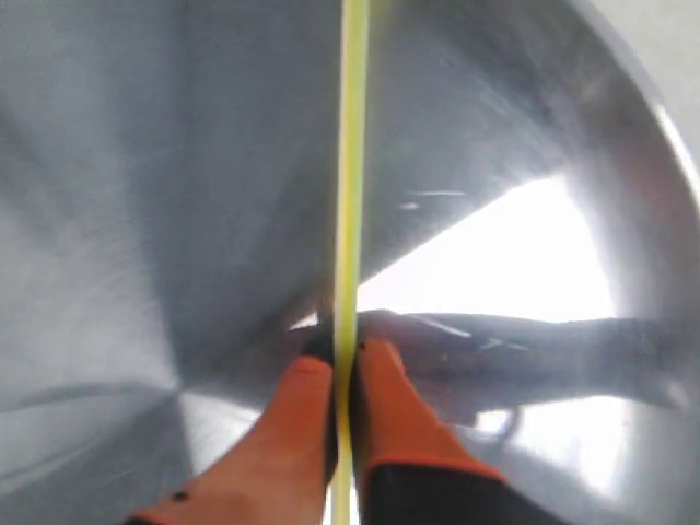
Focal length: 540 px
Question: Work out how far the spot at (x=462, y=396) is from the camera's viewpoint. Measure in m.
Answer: 0.126 meters

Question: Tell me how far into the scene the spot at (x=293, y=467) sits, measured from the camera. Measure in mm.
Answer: 70 millimeters

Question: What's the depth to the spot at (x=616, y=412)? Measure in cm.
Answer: 12.4 centimeters

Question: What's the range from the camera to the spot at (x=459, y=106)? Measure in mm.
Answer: 119 millimeters

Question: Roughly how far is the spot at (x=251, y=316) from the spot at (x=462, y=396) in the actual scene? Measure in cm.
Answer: 5.3 centimeters

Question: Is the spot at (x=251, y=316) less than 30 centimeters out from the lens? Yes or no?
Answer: yes

